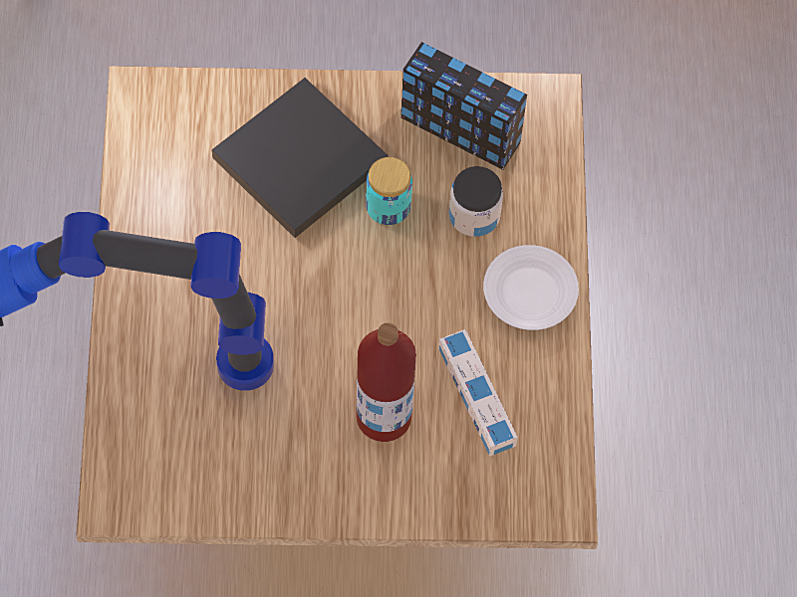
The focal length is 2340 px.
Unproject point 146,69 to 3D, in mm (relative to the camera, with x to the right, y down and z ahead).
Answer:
(-428, -391, 3976)

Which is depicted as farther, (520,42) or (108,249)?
(520,42)

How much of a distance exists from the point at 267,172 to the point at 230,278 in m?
0.507

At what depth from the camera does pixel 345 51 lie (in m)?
4.761

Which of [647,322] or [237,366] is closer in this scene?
[237,366]

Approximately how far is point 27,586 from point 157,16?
124.4 cm

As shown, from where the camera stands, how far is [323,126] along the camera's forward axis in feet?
12.792

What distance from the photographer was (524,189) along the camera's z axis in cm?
389.0

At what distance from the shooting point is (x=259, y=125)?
3897mm

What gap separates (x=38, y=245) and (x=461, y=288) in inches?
28.12

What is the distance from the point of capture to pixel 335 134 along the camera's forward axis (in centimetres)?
389.3

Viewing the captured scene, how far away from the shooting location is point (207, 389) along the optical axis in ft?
12.187

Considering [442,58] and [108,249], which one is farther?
[442,58]

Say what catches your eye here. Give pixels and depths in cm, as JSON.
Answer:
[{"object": "jar", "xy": [475, 201], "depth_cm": 376.6}]

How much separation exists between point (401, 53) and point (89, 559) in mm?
1237

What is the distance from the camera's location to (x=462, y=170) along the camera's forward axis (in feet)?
12.442

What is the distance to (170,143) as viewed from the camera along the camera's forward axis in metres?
3.912

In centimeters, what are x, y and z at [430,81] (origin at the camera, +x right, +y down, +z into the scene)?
(5.3, -35.3, 379.3)
